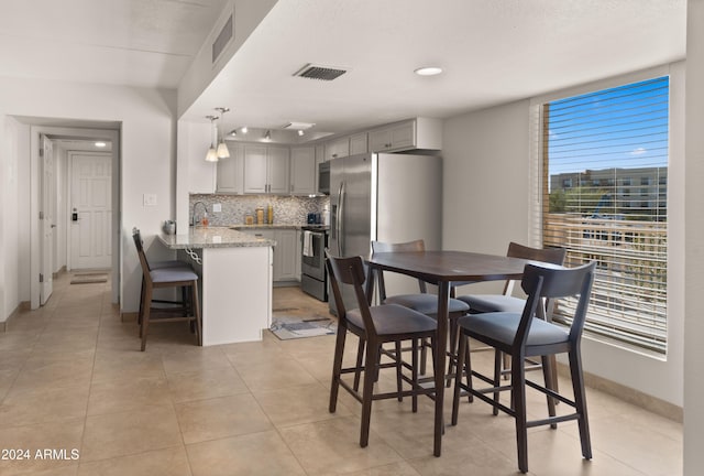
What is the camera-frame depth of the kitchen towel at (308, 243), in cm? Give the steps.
Opposite edges: (307, 230), (308, 256)
Real size across the line of sight ≈ 34.2 cm
Apparent size = √((308 − 307)² + (256 − 230)²) = 26 px
Focal length ≈ 530 px
Distance from the camera = focal length × real size / apparent size = 530 × 34.2 / 26 = 697.2 cm
